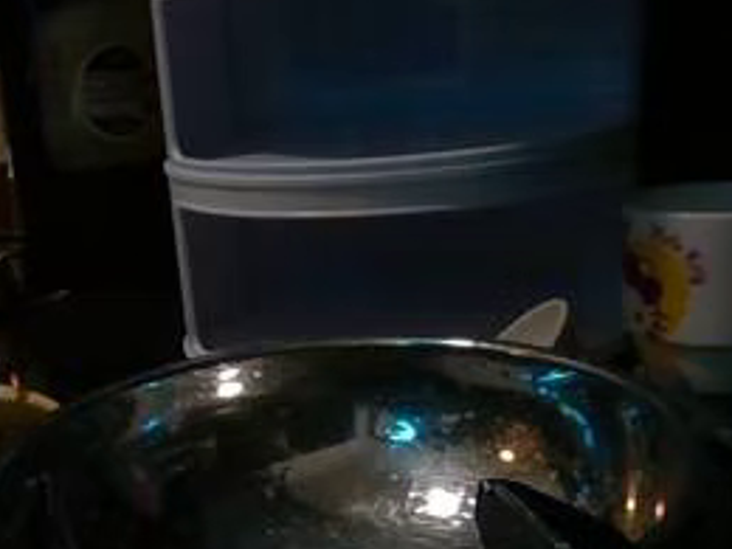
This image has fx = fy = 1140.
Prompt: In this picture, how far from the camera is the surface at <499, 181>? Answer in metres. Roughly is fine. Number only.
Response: 0.50

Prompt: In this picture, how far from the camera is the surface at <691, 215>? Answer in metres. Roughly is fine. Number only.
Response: 0.51

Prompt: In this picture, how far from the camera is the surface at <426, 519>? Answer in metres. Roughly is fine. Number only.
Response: 0.29

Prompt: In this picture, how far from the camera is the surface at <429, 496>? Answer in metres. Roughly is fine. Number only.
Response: 0.30

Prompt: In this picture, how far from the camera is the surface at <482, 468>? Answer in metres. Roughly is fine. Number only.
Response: 0.30

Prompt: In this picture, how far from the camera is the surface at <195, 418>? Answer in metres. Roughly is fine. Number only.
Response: 0.33

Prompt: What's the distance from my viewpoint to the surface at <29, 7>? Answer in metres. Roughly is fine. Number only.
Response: 0.76

